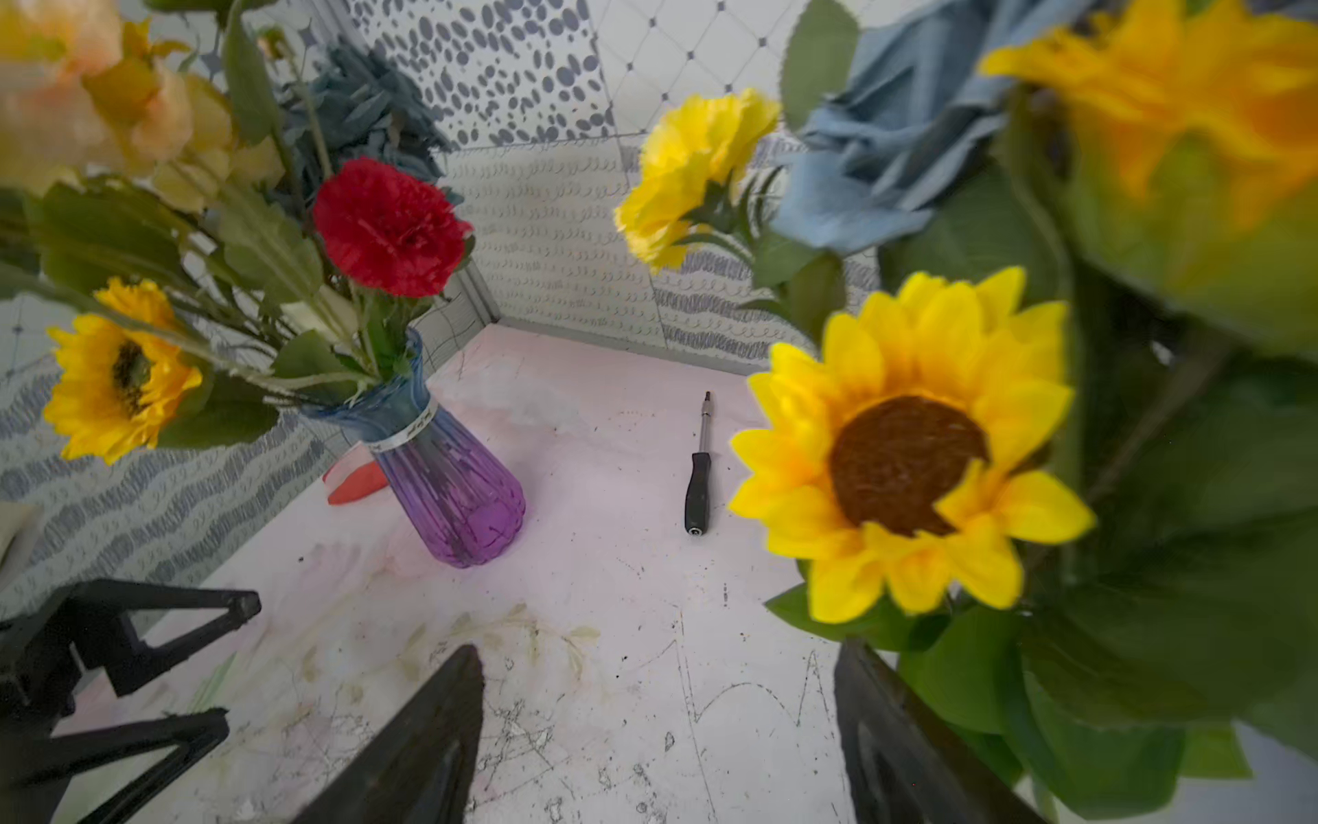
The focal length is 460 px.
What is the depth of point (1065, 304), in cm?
8.2
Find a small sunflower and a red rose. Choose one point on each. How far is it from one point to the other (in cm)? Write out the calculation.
Small sunflower: pixel (894, 487), depth: about 10.2 cm
Red rose: pixel (391, 230), depth: about 23.5 cm
Offset in the image plane: about 21.1 cm
Depth offset = 23.5 - 10.2 = 13.3 cm
Distance = sqrt(offset in the image plane^2 + depth offset^2) = sqrt(21.1^2 + 13.3^2) = 24.9 cm
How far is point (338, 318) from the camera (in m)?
0.293
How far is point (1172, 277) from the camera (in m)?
0.069
